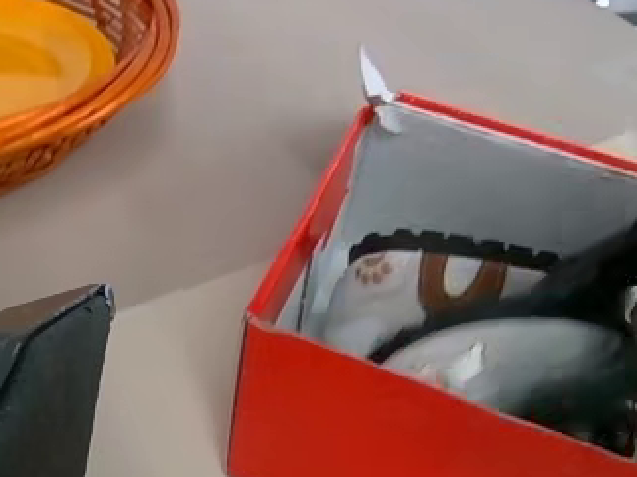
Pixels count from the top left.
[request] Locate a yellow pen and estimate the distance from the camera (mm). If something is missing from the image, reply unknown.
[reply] unknown
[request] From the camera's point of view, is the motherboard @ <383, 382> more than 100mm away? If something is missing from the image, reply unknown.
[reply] unknown
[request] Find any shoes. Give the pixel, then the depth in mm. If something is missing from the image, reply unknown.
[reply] <438, 296>, 310mm
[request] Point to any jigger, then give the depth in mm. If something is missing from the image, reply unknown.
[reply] unknown
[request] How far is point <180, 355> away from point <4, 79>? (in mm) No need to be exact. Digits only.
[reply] 207
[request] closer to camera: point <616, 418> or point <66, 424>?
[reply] point <66, 424>
